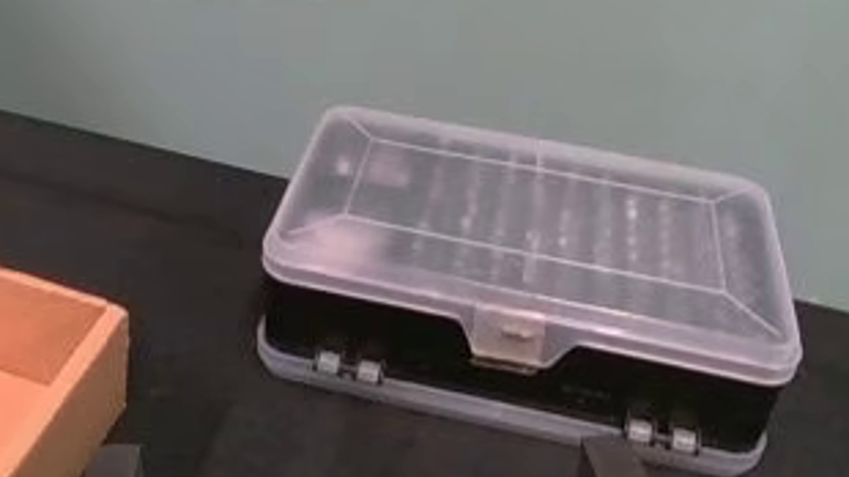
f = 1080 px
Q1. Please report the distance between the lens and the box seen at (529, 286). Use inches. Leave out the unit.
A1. 12.5

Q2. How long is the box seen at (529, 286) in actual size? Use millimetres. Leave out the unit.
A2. 155

